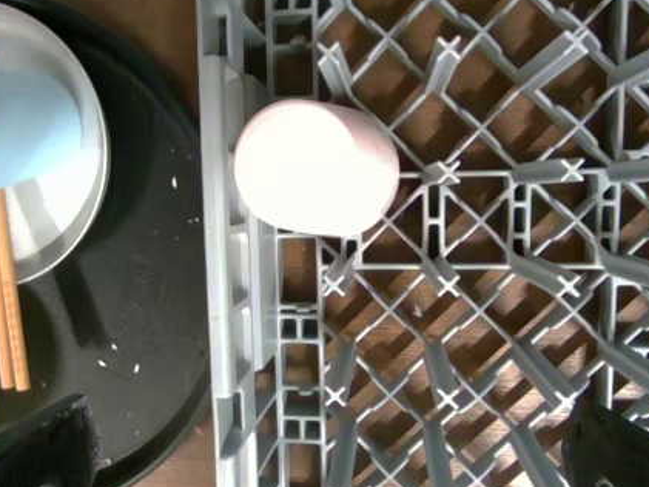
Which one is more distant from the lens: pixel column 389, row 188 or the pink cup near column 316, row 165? pixel column 389, row 188
